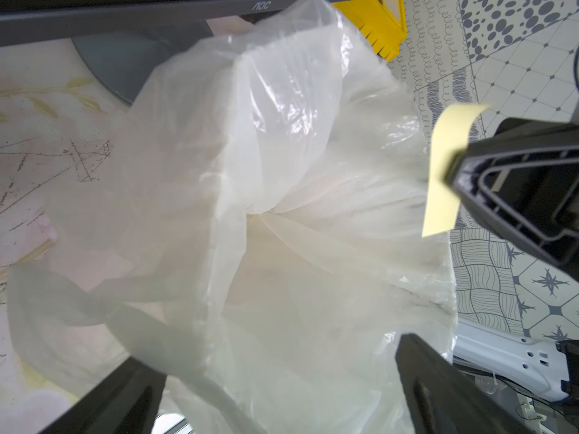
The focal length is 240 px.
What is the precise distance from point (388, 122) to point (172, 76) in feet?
0.537

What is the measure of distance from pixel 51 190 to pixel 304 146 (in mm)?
293

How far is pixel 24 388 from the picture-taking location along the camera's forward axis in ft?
0.743

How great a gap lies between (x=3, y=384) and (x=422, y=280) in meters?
0.388

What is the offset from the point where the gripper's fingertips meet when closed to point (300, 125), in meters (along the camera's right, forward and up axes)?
(0.008, 0.017, 0.089)

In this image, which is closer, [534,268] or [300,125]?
[300,125]

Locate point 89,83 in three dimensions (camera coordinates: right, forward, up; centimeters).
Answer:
(-24.7, 29.0, 15.5)

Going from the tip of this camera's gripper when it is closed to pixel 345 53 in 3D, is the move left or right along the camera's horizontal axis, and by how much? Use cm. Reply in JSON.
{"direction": "right", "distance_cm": 3.3}

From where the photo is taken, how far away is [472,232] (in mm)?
640

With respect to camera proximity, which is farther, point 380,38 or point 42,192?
point 380,38

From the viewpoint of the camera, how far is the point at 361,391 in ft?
0.520

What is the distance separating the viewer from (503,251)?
60.0 cm

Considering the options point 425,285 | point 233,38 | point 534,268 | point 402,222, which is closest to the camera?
point 233,38

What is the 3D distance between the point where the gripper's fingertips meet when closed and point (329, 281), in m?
0.165

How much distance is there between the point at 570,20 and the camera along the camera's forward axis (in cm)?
46.7

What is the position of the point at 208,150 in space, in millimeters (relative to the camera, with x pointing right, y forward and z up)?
(-25, 72, 19)

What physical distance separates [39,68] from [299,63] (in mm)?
338

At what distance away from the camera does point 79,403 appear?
0.064m

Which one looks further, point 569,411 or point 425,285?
point 569,411

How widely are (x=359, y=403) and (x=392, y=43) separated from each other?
628mm

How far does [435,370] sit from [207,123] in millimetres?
101

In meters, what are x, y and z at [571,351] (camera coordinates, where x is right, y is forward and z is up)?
(0.382, 0.342, -0.171)

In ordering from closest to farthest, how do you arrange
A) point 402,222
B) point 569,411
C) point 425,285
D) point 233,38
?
point 233,38 < point 425,285 < point 402,222 < point 569,411

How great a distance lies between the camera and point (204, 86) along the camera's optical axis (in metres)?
0.077

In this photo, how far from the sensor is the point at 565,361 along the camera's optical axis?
33.9 cm

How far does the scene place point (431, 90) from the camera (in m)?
0.650

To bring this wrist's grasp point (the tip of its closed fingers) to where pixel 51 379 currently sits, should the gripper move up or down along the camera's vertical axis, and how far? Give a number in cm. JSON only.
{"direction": "down", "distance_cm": 10.0}
